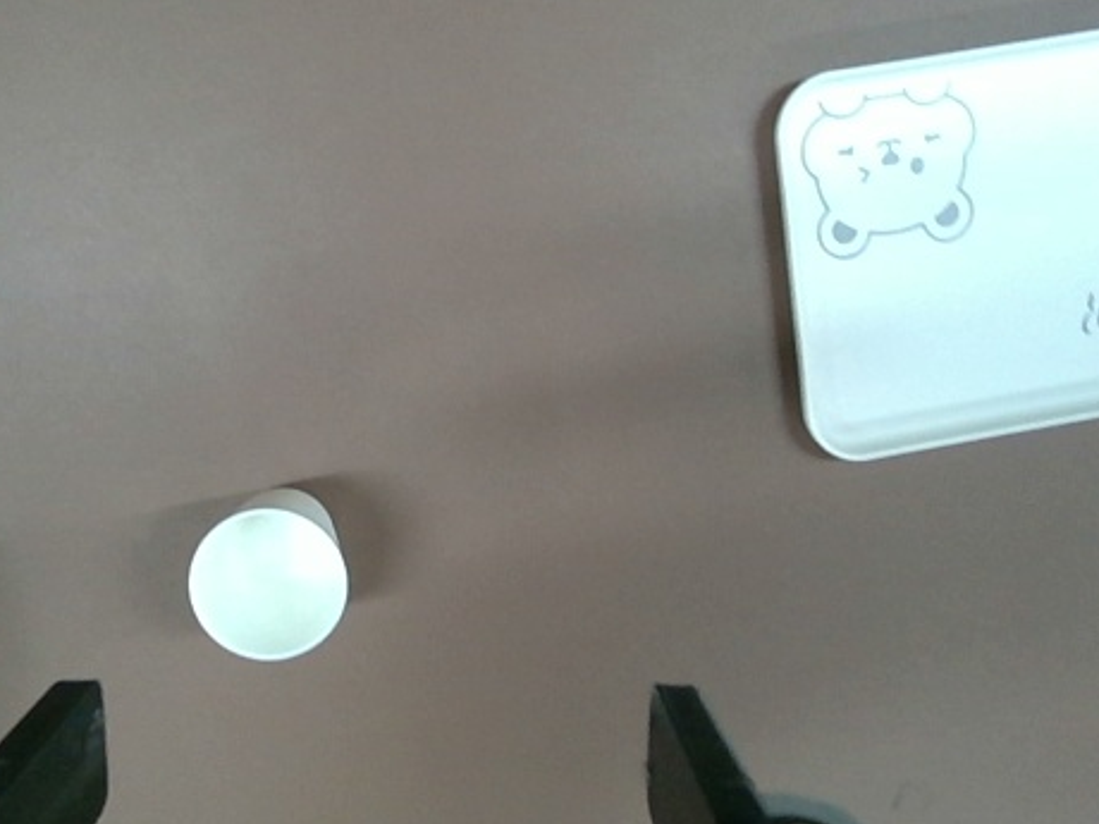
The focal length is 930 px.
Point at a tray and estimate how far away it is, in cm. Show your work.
Position in the image: (987, 201)
Opposite edges: (972, 52), (1030, 427)
Size in pixels = sqrt((1030 - 972)**2 + (427 - 52)**2) = 379 px
Real size ~ 22.4 cm
Depth = focal length * real size / size in pixels = 930 * 22.4 / 379 = 55.0 cm
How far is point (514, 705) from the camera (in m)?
0.558
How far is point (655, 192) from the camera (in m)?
0.521
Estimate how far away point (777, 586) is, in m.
0.559
